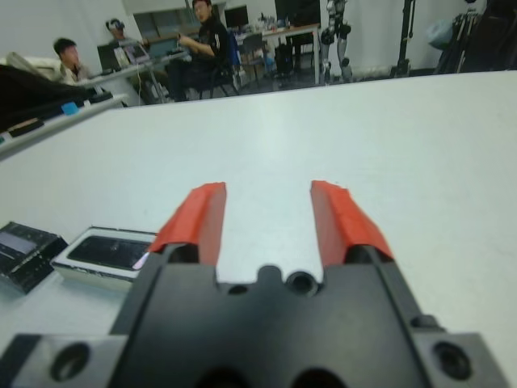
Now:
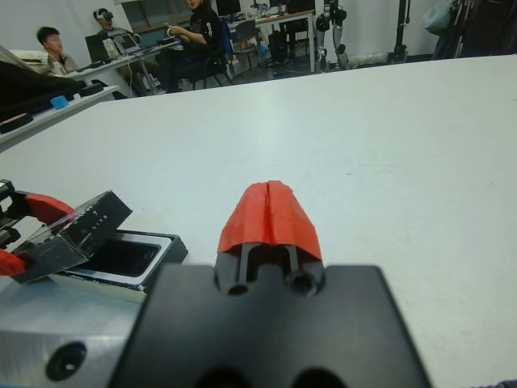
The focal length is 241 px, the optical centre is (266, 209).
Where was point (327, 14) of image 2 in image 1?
[332, 29]
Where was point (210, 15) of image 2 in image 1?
[218, 28]
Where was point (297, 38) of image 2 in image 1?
[303, 51]
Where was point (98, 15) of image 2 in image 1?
[111, 25]
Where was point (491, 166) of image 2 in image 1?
[472, 177]
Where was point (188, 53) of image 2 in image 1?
[196, 64]
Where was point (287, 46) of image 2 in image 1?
[292, 58]
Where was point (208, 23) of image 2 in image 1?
[215, 35]
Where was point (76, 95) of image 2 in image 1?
[86, 102]
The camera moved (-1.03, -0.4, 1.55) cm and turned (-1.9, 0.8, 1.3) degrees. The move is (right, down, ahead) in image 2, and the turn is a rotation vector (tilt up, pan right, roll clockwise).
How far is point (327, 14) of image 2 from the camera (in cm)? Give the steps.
In image 1: (332, 29)
Lens distortion: small
Corrected for the turn = (332, 29) rotated by (1.9, -0.8, -1.3) degrees = (326, 15)
Parallax in x = 326 − 327 = -1 px, too small to triangulate
Depth ≈ 236.0 cm
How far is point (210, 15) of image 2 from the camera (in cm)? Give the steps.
In image 1: (218, 28)
Lens distortion: small
Corrected for the turn = (218, 28) rotated by (1.9, -0.8, -1.3) degrees = (209, 16)
Parallax in x = 209 − 210 = -1 px, too small to triangulate
Depth ≈ 226.6 cm
